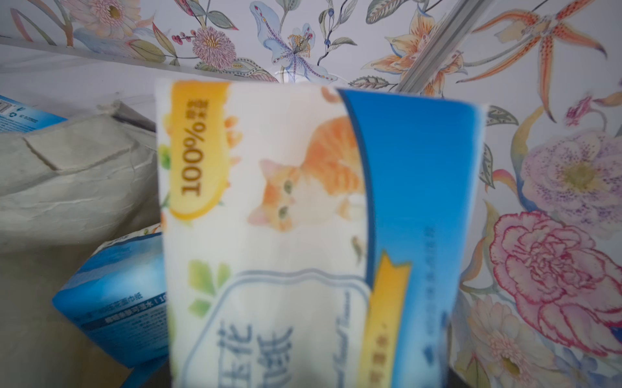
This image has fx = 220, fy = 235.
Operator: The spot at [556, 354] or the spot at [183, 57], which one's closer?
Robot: the spot at [556, 354]
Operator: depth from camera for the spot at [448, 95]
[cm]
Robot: around 45.7 cm
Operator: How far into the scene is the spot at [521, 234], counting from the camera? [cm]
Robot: around 31.9 cm
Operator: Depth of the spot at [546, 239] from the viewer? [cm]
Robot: around 29.3 cm
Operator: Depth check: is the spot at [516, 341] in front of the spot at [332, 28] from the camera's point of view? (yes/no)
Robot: yes
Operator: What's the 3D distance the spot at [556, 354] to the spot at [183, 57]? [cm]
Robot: around 78.8 cm
